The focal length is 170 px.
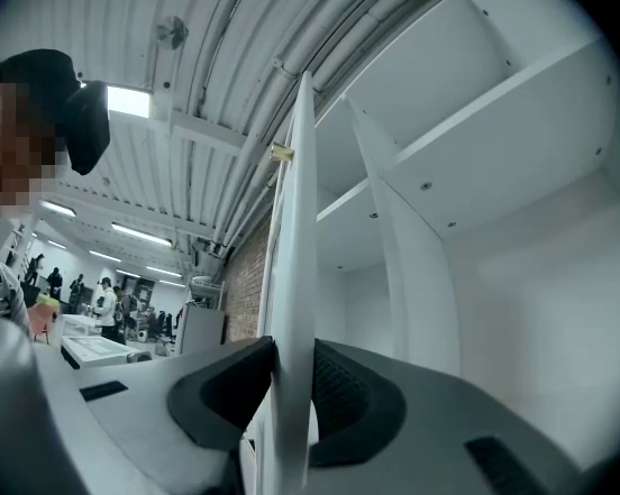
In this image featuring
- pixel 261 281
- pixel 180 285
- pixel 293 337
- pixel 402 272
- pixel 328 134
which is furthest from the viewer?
pixel 180 285

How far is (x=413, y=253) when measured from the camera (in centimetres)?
18.3

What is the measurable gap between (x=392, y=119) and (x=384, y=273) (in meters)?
0.404

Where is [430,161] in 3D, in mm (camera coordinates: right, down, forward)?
(138, -97, 163)

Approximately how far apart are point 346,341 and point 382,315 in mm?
131

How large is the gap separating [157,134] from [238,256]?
6.221 feet

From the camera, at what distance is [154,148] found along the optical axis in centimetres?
125.2

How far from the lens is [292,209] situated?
0.115 metres

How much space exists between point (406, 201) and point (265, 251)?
1.317m

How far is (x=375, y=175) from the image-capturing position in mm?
191

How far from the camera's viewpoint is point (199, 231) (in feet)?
8.531

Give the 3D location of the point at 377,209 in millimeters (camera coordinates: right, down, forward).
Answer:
(70, -39, 169)

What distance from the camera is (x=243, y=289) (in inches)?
68.72

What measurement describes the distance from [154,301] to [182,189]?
421.9cm

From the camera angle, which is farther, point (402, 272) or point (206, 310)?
point (206, 310)

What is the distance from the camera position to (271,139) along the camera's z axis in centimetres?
139.6

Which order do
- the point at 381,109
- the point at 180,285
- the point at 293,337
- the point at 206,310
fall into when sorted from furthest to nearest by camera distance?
the point at 180,285 > the point at 206,310 > the point at 381,109 > the point at 293,337

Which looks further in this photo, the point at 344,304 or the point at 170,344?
the point at 170,344

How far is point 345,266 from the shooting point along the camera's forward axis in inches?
18.20

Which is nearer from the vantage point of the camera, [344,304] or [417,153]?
[417,153]

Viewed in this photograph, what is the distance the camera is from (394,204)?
0.189 metres

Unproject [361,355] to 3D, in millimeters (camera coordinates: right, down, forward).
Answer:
(28, 56, 79)

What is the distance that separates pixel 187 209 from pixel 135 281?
153.42 inches
